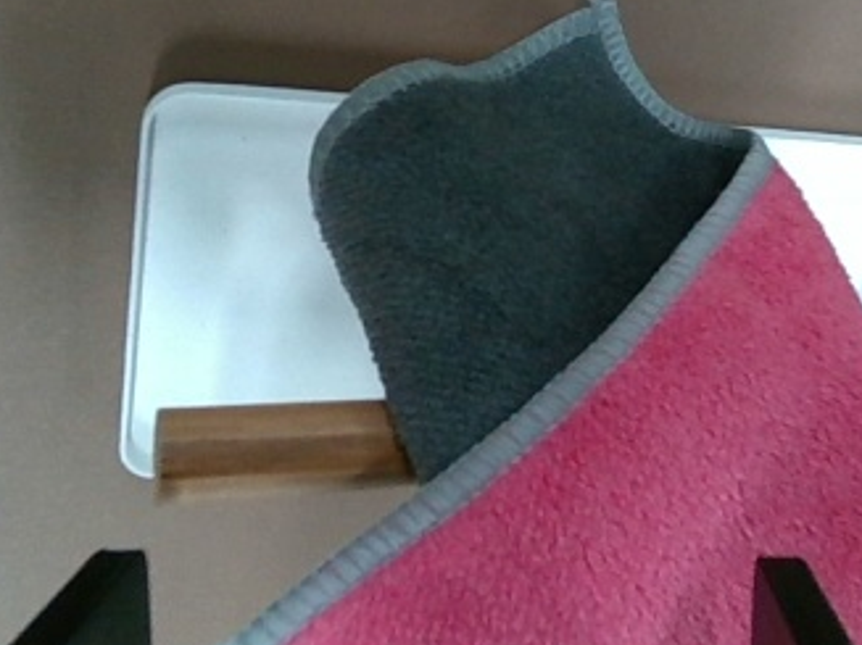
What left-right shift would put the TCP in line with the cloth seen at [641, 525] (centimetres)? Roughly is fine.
Just about 3 cm to the right.

